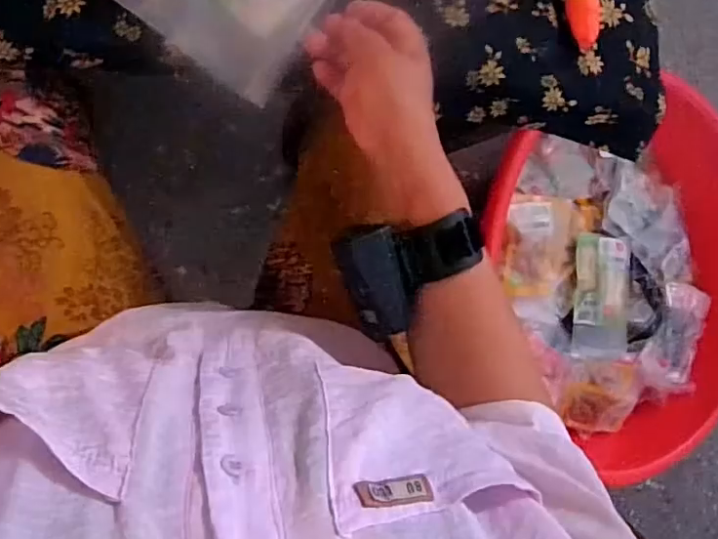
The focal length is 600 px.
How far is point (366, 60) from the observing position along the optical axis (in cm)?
36.9

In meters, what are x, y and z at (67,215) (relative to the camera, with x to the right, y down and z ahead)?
(-0.214, -0.036, 0.404)

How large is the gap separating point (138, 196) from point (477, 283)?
603 millimetres

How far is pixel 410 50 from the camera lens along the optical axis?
14.67 inches

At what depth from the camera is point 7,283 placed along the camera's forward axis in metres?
0.386

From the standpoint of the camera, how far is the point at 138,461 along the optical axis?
8.98 inches

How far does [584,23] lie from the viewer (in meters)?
0.459

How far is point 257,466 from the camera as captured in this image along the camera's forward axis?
0.251 meters

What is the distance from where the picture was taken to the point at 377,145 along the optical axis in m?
0.380

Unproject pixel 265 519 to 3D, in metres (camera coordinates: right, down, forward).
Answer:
(-0.032, 0.102, 0.226)

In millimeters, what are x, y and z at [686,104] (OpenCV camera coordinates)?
(598, -254, 919)

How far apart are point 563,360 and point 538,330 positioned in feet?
0.216

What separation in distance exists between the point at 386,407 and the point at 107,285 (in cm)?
25.8

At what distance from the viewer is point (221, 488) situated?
23.1 cm

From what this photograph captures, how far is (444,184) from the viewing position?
377mm

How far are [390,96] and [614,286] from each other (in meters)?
0.727
